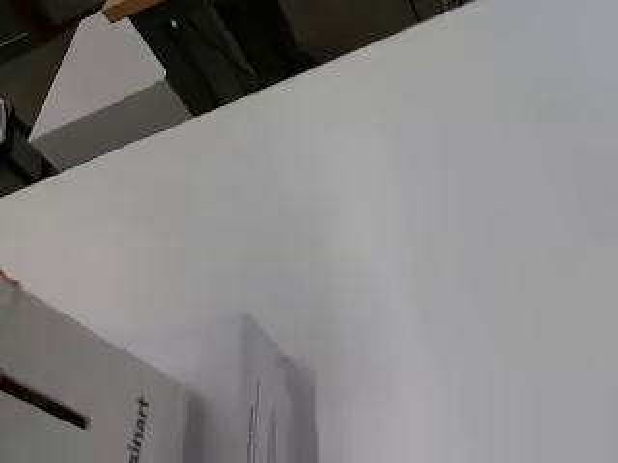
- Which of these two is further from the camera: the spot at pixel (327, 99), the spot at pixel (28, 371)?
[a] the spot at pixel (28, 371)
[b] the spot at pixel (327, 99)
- b
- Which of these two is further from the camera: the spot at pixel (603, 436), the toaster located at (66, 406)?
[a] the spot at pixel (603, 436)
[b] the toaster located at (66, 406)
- a
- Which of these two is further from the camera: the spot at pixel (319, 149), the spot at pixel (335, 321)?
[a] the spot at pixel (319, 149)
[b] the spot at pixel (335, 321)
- a
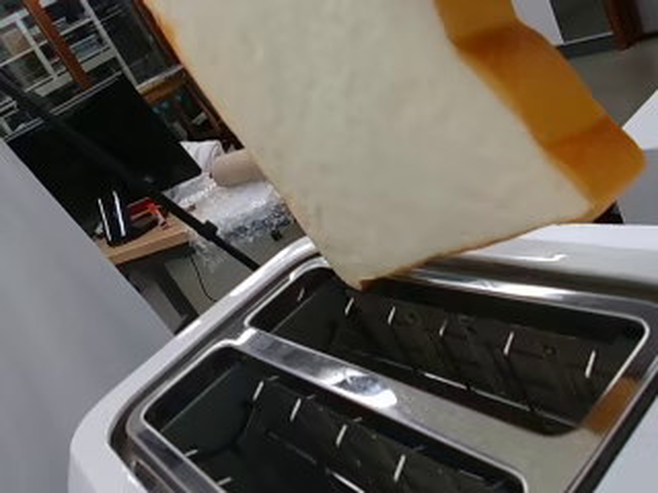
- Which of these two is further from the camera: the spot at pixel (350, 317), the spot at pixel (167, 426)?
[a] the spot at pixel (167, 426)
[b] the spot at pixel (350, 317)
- b
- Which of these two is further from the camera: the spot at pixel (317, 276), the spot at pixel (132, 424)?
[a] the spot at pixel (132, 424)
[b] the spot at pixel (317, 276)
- b
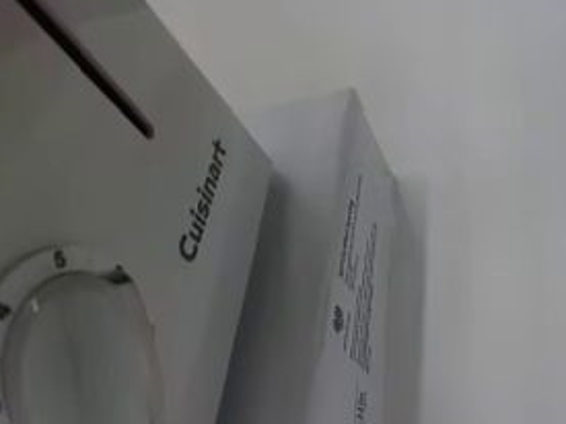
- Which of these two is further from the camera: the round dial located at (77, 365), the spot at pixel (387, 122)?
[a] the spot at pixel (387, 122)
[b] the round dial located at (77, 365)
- a
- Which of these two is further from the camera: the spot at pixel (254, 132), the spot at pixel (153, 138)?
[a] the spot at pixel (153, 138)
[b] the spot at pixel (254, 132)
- b
